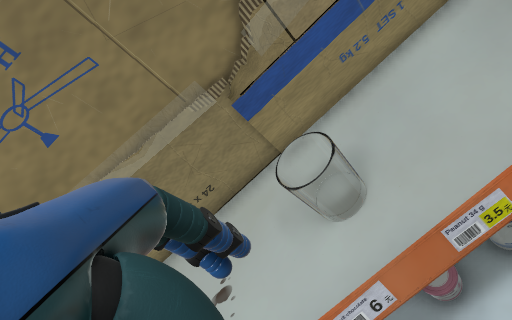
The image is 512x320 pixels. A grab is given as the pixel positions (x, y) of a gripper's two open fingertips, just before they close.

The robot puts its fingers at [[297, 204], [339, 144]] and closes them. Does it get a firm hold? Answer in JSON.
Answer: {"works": true}

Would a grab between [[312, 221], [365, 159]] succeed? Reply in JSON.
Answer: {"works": false, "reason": "slips"}

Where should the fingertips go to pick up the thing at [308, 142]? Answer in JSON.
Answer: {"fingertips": [[290, 198], [343, 146]]}

